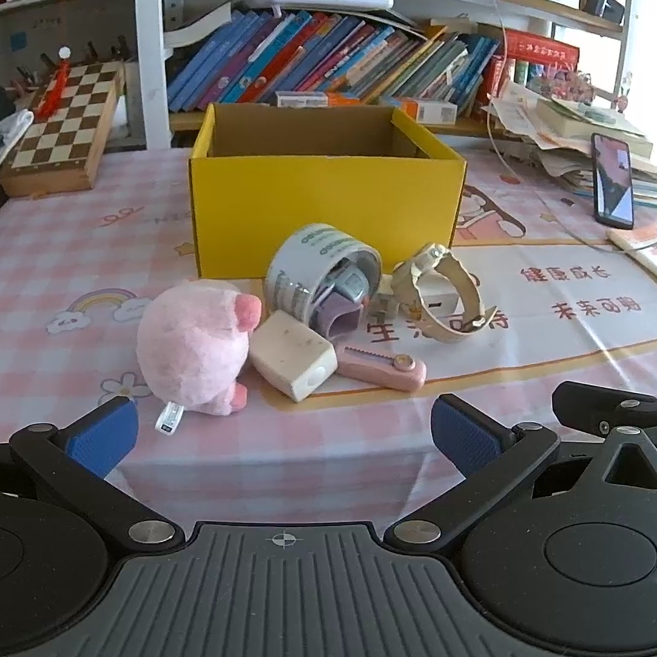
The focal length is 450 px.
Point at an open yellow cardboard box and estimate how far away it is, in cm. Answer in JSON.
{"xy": [324, 199], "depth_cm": 36.5}
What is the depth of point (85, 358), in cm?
32.2
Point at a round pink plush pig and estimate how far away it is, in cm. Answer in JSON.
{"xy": [196, 350], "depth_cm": 25.0}
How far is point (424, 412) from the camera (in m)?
0.289
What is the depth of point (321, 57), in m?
0.734
